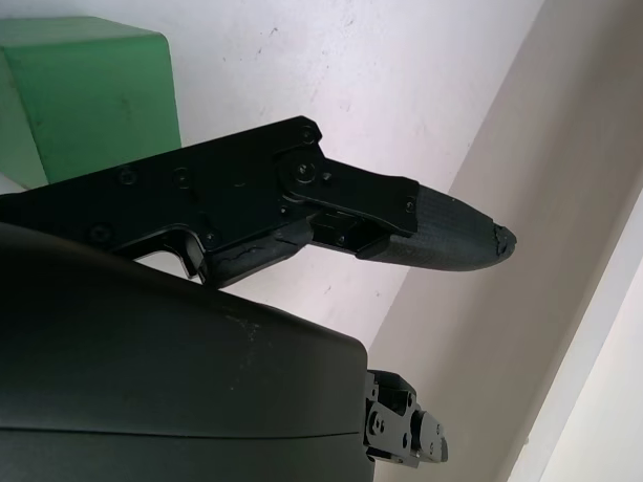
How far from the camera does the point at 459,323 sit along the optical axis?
665mm

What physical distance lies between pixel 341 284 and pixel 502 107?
1.413ft

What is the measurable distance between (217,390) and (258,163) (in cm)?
4.6

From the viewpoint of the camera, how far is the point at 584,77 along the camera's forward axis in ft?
2.384

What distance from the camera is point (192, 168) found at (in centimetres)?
8.2

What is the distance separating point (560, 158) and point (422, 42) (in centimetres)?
46.2

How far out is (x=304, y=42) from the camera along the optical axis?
25.9cm

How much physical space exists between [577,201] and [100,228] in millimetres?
777

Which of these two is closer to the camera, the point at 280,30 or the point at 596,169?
the point at 280,30

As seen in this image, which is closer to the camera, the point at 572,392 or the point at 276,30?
the point at 276,30

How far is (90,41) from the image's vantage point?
0.398 feet

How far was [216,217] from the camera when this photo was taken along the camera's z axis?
0.082 m

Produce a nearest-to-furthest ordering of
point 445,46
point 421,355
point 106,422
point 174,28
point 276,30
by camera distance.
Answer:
1. point 106,422
2. point 174,28
3. point 276,30
4. point 445,46
5. point 421,355

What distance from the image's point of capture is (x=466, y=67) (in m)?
0.496

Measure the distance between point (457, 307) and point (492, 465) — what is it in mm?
228

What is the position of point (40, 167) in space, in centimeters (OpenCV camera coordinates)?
(-8.4, -2.2, 12.4)

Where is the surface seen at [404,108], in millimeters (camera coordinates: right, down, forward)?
(83, -133, 409)

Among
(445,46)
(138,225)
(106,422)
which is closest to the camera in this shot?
(106,422)

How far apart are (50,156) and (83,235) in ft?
0.225

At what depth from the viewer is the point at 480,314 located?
2.187ft

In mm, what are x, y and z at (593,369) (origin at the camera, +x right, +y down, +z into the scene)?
(357, 169, 529)

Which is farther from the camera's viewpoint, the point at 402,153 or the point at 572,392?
the point at 572,392

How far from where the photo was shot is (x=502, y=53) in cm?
58.8
